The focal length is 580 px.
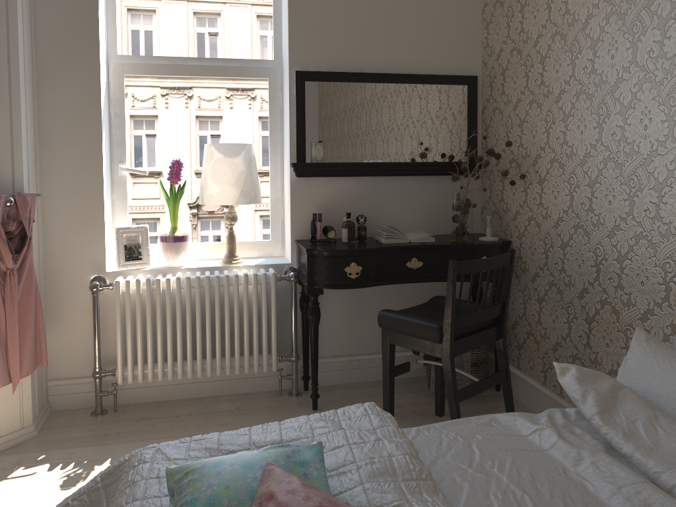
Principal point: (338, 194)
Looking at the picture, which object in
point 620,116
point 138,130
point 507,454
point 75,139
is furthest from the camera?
point 138,130

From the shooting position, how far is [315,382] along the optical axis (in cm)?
292

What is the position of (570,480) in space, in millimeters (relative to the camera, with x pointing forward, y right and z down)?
(1384, 551, 678)

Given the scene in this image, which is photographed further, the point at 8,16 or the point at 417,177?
the point at 417,177

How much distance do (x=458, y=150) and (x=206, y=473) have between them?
2.54 meters

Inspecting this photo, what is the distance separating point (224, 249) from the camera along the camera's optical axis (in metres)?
3.34

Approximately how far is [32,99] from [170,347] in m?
1.37

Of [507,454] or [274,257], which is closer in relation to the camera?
[507,454]

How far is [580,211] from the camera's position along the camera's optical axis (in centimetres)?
251

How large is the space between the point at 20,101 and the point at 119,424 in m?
1.56

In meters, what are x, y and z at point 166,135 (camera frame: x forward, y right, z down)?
(3.24, -0.95, -0.33)

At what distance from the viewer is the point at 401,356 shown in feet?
11.0

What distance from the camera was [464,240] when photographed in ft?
9.99

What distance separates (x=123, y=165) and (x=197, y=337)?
102 cm

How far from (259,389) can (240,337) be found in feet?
0.99

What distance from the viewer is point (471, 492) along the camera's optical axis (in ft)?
4.38

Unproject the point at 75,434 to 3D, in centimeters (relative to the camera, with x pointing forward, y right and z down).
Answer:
(268, -121, 110)

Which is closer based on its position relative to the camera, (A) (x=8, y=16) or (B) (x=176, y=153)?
(A) (x=8, y=16)

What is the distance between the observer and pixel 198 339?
2930 mm

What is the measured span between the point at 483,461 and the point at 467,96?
2286 mm

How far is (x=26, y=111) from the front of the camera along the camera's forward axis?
8.75 ft

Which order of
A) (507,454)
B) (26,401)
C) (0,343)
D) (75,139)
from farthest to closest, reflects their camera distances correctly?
(75,139)
(26,401)
(0,343)
(507,454)

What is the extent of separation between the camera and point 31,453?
2504 mm
